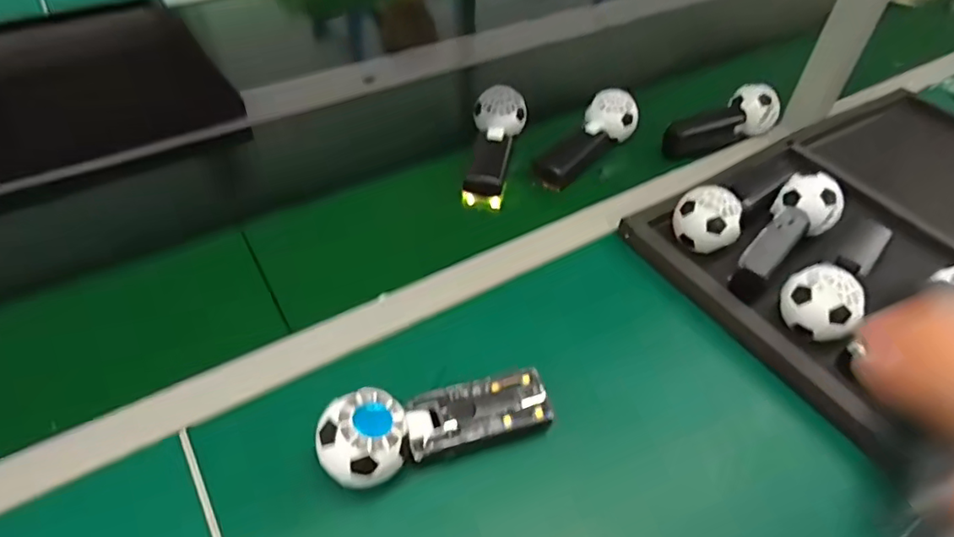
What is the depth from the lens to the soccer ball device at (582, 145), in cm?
69.3
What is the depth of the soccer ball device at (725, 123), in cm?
71.9
